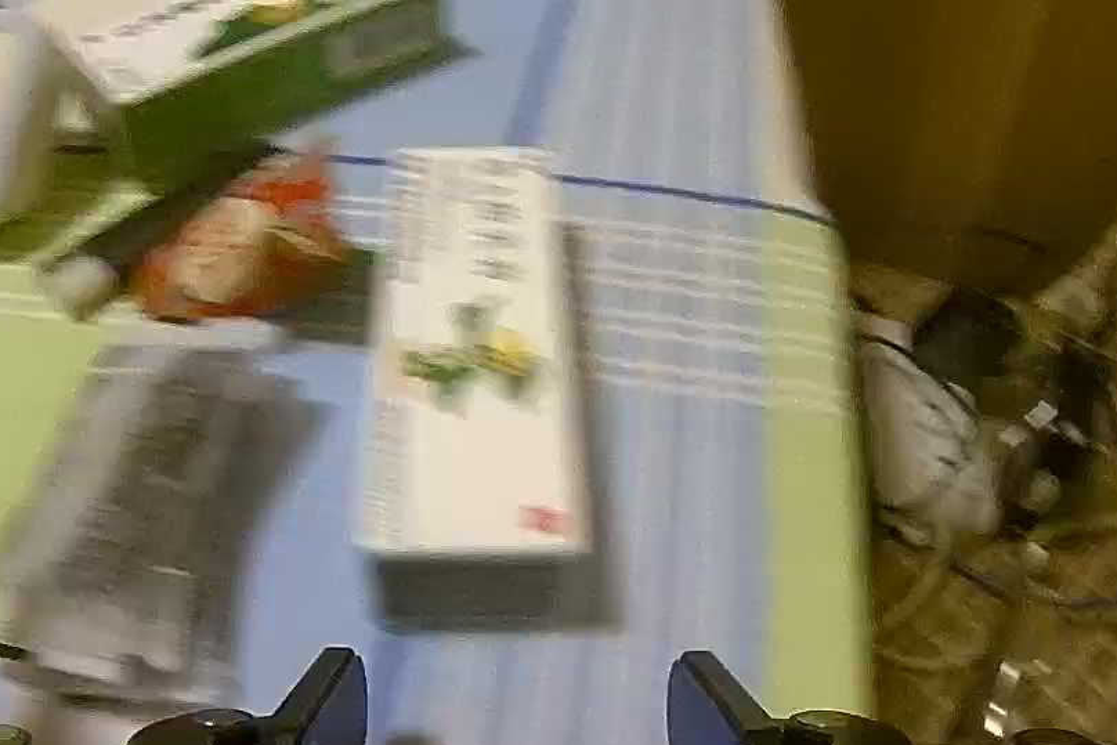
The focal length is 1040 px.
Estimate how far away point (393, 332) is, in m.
0.22
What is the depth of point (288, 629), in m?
0.20
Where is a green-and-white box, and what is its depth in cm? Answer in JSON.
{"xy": [257, 51], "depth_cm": 28.8}
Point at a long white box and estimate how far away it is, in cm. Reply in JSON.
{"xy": [479, 369], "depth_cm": 20.9}
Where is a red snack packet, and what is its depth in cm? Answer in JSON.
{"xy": [243, 252], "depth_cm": 23.8}
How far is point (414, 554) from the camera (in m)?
0.18
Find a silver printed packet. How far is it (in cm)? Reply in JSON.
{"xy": [147, 521], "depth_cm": 19.6}
